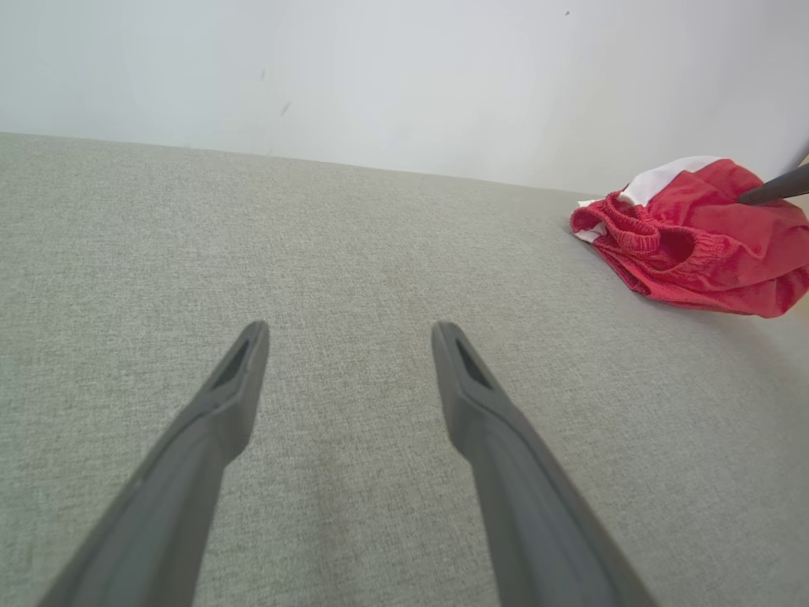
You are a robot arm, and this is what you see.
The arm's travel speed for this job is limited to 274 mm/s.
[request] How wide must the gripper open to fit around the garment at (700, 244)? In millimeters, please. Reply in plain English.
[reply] Measured across, the garment at (700, 244) comes to 155 mm.
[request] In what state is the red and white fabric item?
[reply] Crumpled and bunched up
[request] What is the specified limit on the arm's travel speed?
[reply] 274 mm/s
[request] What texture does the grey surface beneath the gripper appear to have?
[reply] Fine, woven, fabric-like texture
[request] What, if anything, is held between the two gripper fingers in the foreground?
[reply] The two foreground gripper fingers are not holding anything.
